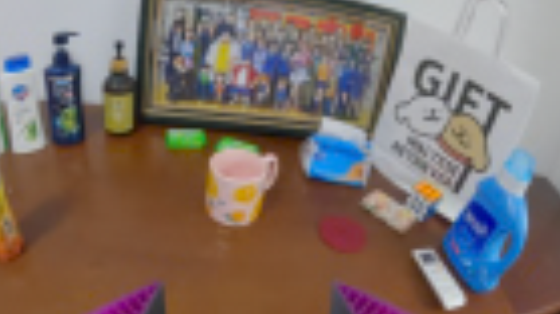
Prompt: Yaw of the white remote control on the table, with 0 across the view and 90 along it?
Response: 73 deg

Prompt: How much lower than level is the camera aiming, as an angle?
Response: 32 deg

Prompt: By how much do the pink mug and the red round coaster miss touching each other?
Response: 10.2 cm

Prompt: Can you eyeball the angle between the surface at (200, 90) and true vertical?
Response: 7 deg

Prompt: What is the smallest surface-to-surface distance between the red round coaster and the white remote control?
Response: 8.8 cm

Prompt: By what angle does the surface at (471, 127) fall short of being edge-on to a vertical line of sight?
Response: 3 deg

